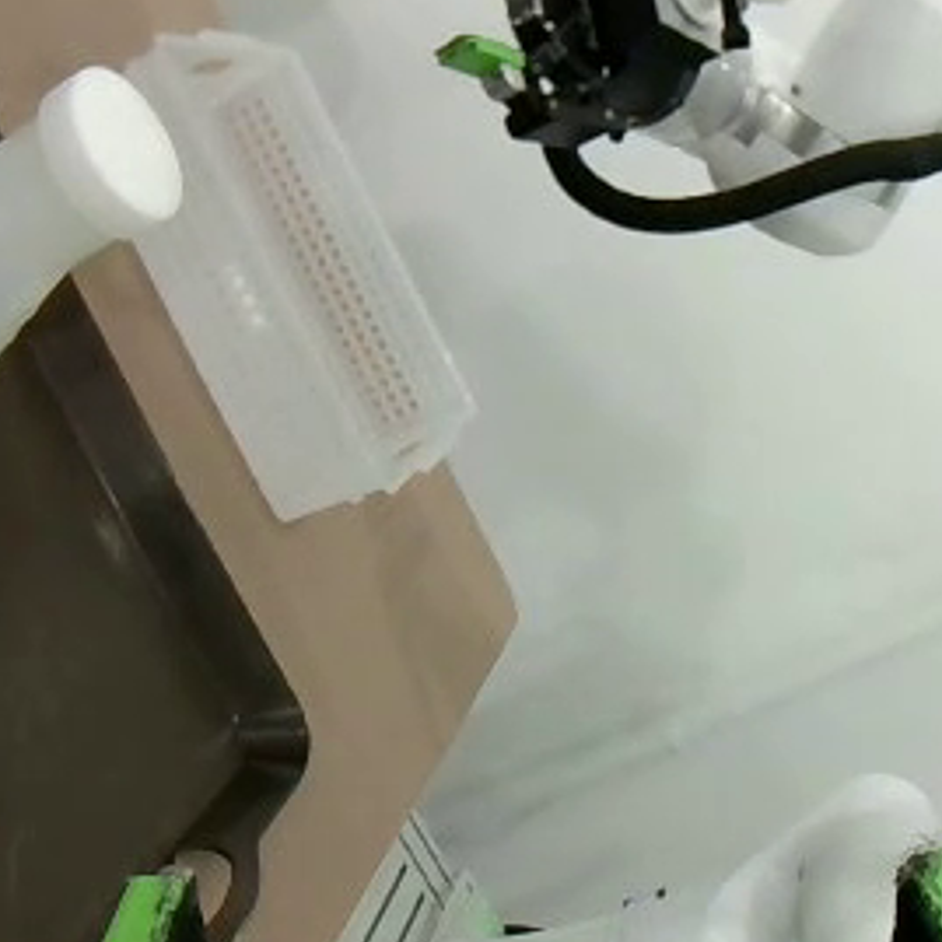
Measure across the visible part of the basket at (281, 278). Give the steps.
True size: about 28.6 cm
Edge pixels: (158, 40), (389, 488)
Size in pixels = sqrt((389 - 158)^2 + (488 - 40)^2) = 504 px
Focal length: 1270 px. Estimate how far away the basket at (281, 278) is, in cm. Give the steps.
Distance from the camera = focal length * true size / size in pixels = 1270 * 28.6 / 504 = 72.1 cm
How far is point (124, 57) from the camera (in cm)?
75.3
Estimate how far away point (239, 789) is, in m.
0.567
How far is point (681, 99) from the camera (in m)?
0.652
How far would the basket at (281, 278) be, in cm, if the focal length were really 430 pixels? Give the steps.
Distance from the camera = focal length * true size / size in pixels = 430 * 28.6 / 504 = 24.4 cm
